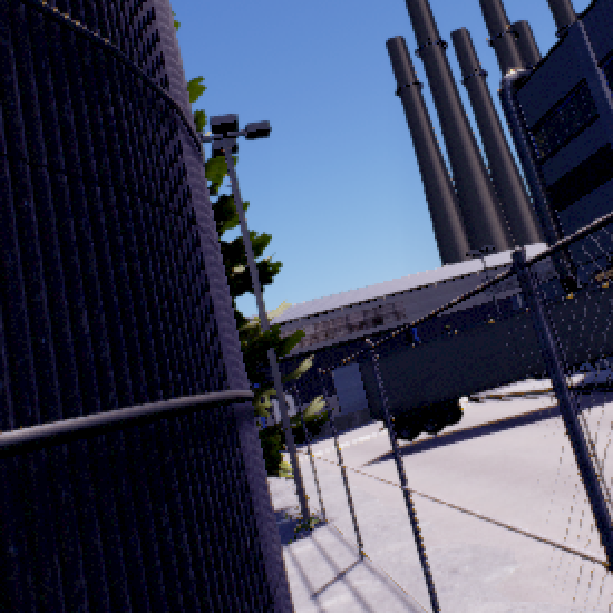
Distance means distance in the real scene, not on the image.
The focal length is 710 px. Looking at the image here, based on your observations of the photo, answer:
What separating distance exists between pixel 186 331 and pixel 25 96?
238 centimetres

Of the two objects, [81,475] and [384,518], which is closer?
[81,475]

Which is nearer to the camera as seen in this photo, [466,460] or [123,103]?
[123,103]

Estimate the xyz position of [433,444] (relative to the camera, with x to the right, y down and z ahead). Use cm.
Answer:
(487, 489, 2762)

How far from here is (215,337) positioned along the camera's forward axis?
7366 millimetres

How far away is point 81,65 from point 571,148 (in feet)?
101

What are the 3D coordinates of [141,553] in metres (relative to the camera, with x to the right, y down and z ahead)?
(-0.98, 1.50, 5.30)

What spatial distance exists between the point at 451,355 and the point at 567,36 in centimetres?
1556

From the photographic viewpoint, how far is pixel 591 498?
3.82 meters

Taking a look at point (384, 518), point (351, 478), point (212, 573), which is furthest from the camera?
point (351, 478)

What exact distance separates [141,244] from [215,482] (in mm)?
2046

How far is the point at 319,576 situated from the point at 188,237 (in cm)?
772

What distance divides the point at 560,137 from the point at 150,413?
32.1m

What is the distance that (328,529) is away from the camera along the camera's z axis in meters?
17.0

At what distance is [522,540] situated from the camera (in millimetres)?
11197

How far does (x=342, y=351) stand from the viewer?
194 ft

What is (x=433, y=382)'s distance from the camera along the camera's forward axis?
93.8 feet

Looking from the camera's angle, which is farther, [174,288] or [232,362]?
[232,362]

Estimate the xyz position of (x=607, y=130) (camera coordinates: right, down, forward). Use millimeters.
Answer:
(13065, -7557, 28587)

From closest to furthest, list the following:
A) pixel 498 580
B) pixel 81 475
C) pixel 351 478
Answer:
pixel 81 475 < pixel 498 580 < pixel 351 478

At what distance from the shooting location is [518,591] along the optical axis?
9158mm

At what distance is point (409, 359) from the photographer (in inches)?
1146

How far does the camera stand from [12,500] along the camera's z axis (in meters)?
4.45
